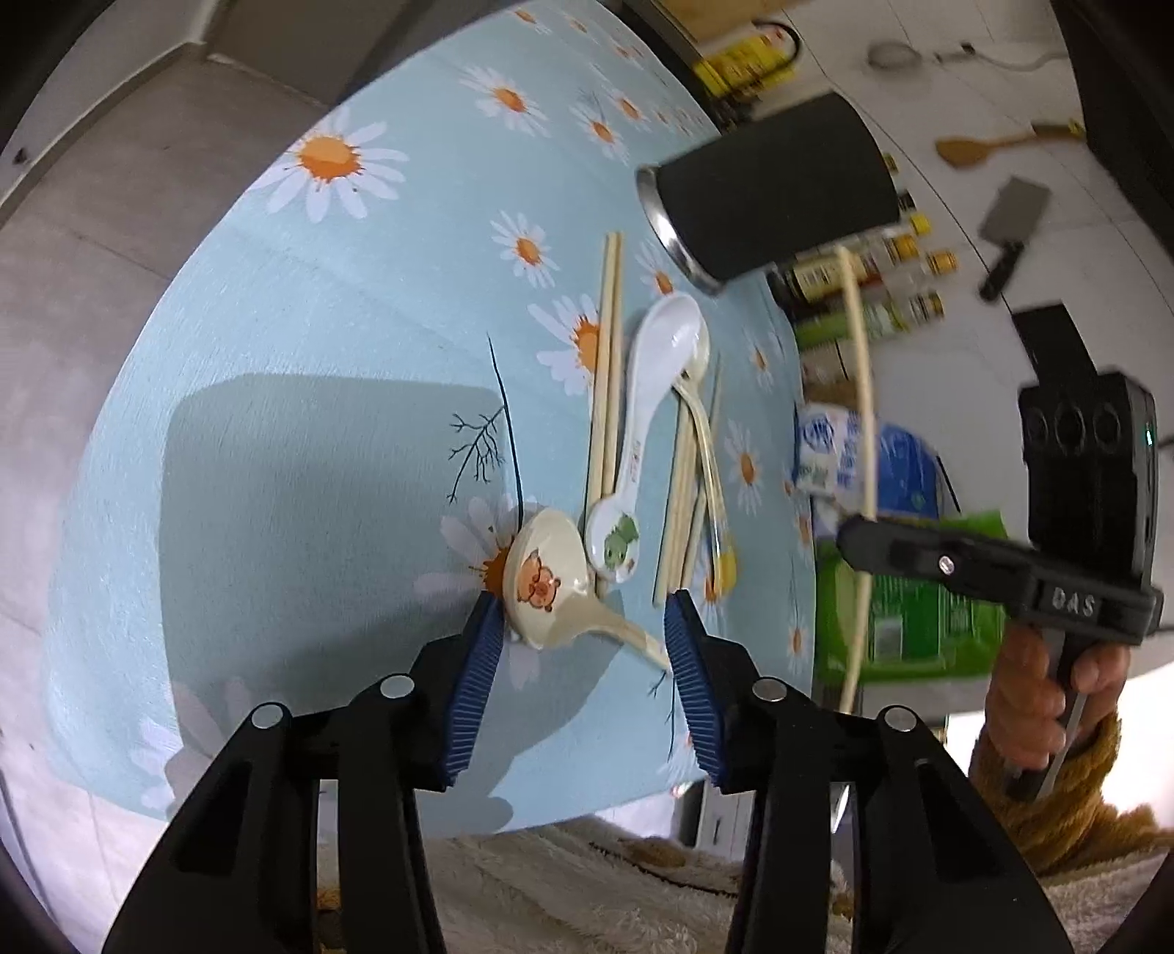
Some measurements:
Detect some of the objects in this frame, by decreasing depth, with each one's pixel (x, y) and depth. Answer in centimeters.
1. green plastic package: [918, 630], 32.4 cm
2. white spoon: [668, 338], 21.0 cm
3. black cylindrical container: [811, 174], 20.3 cm
4. white spoon: [550, 600], 14.5 cm

